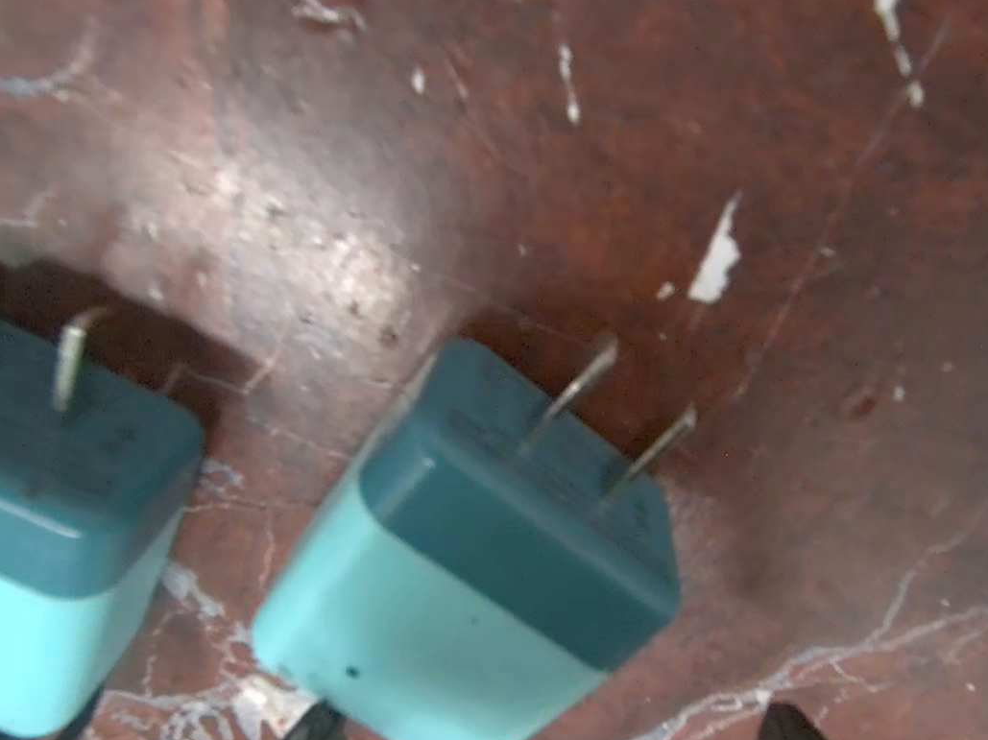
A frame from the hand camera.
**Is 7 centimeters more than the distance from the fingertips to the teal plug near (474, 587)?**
Yes

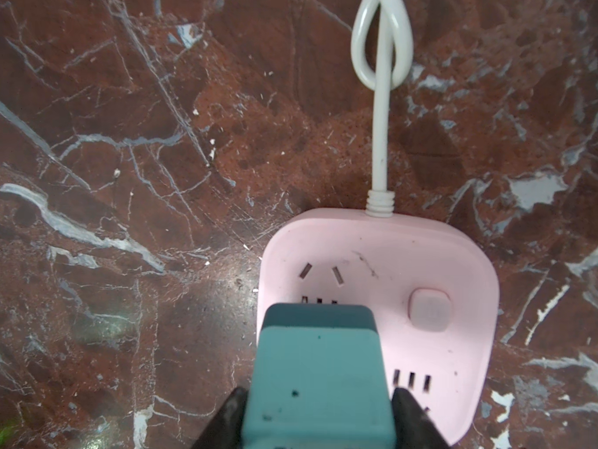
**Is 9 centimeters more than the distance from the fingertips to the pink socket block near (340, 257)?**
Yes

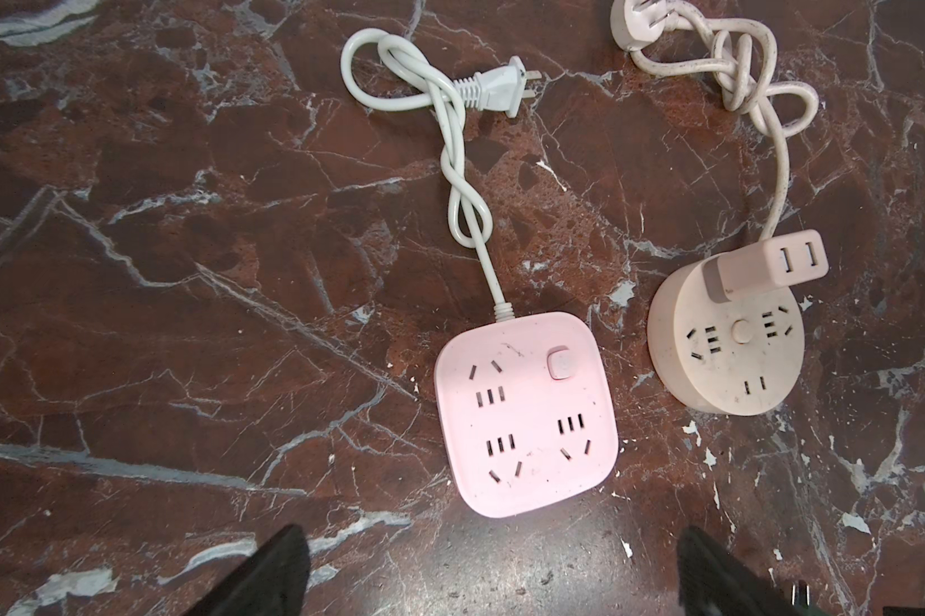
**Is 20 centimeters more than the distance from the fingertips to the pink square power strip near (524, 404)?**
Yes

